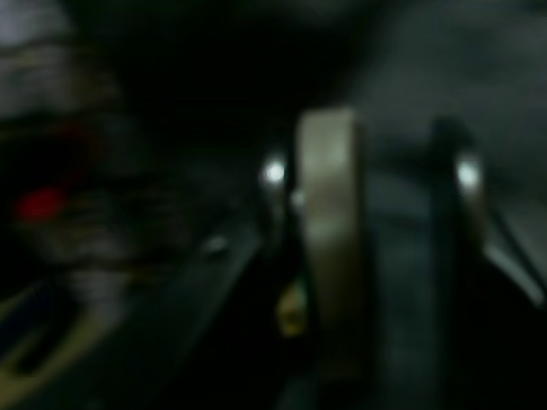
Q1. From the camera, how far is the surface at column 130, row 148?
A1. 228 millimetres

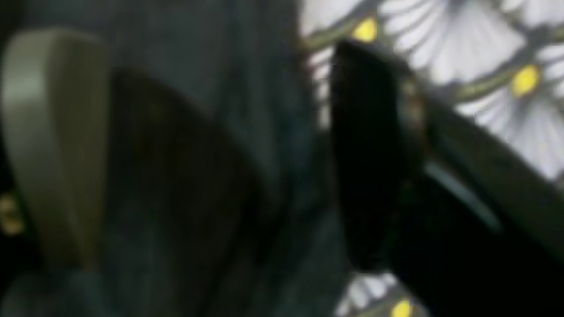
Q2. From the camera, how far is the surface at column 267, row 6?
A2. 122 millimetres

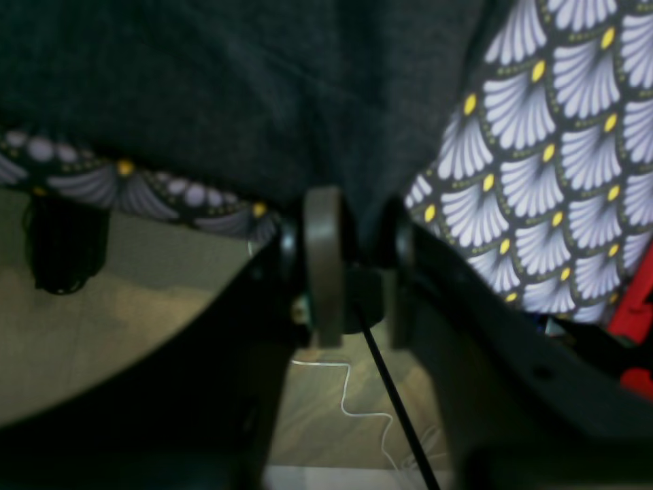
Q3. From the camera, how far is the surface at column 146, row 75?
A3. 101 millimetres

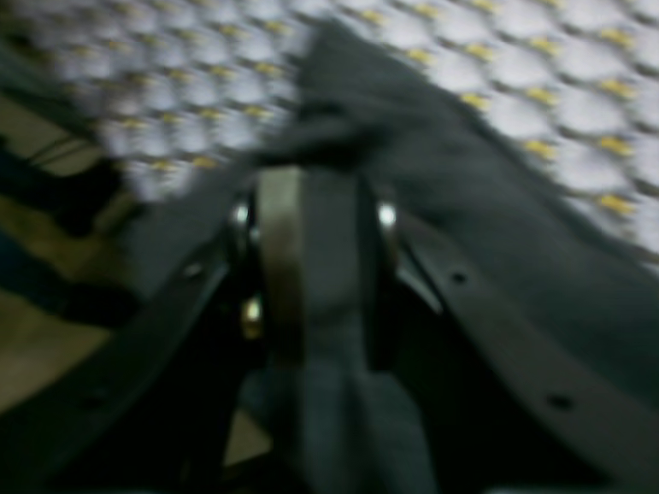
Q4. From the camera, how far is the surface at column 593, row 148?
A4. 191 millimetres

